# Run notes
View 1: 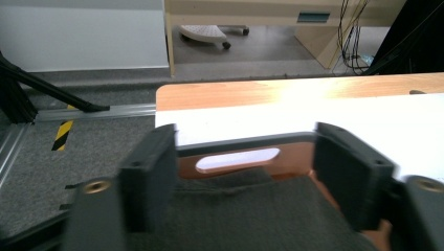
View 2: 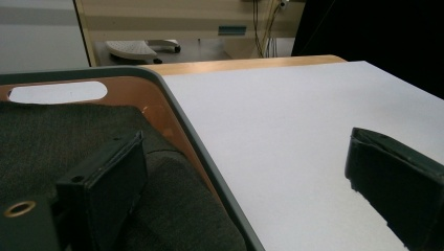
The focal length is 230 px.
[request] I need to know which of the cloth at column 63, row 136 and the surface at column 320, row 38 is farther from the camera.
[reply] The surface at column 320, row 38
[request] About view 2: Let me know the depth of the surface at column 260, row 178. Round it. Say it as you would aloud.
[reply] Twenty-six centimetres
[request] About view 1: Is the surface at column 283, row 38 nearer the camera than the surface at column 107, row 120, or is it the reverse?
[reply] The surface at column 107, row 120
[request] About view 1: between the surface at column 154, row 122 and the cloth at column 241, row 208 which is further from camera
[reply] The surface at column 154, row 122
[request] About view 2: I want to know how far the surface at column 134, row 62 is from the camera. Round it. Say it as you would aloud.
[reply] One hundred eighty centimetres
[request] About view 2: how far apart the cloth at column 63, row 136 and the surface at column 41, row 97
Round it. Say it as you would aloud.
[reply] Twenty centimetres
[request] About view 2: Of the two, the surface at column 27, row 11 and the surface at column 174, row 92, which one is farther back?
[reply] The surface at column 27, row 11
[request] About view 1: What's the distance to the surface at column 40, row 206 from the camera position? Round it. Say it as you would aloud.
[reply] Eighty-four centimetres
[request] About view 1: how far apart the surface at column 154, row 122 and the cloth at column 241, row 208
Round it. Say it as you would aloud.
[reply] One hundred eight centimetres
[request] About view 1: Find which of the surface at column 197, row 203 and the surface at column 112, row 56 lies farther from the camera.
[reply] The surface at column 112, row 56
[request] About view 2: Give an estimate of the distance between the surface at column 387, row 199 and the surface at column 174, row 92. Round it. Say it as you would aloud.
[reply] Thirty-five centimetres
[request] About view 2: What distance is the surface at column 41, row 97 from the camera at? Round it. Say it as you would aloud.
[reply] Thirty-two centimetres
